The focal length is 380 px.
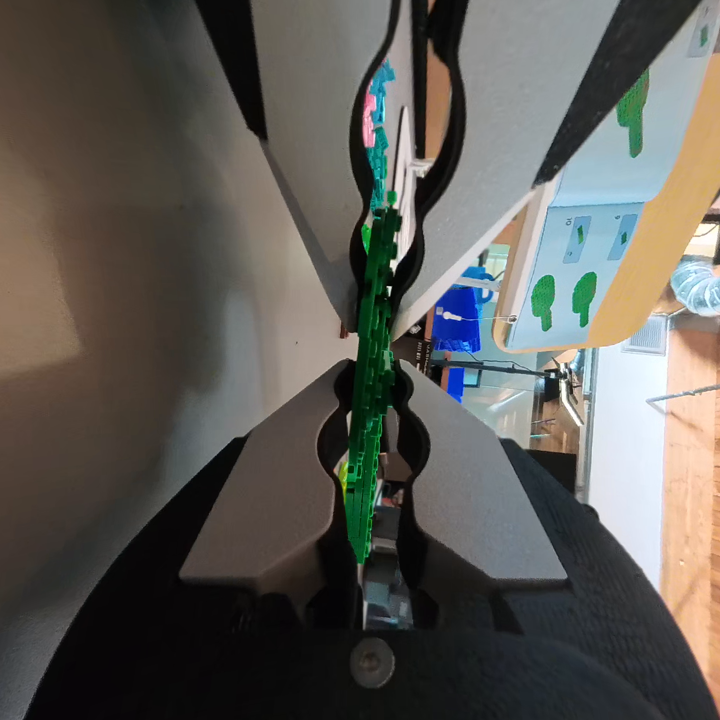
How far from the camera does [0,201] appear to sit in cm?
6.2

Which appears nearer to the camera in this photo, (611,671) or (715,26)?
(611,671)

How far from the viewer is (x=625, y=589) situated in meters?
0.057

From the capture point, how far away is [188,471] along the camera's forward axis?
10.9 cm

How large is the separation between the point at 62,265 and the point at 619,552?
4.34 inches

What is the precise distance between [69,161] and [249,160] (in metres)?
0.069

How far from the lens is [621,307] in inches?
21.35

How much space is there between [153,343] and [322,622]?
7.3 centimetres

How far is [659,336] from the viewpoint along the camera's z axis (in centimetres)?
367.6

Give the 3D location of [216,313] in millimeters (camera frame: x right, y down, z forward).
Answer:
(-42, -13, 118)

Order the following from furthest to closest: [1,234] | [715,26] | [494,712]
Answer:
1. [715,26]
2. [1,234]
3. [494,712]

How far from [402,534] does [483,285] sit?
524 mm

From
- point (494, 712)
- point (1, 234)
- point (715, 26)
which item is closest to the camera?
point (494, 712)

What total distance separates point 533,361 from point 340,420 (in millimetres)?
4278

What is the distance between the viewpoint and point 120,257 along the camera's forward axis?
8.4cm

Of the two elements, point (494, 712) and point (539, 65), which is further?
point (539, 65)

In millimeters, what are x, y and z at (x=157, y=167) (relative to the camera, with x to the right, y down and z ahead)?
(-45, -42, 92)

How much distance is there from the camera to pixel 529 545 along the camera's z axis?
65 mm

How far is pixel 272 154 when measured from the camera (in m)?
0.090

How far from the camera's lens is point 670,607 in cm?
309.7

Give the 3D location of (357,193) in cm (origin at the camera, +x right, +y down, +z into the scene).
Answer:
(0.0, -3.8, 9.4)

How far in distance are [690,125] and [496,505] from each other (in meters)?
0.540

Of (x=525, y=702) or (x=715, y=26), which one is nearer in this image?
(x=525, y=702)
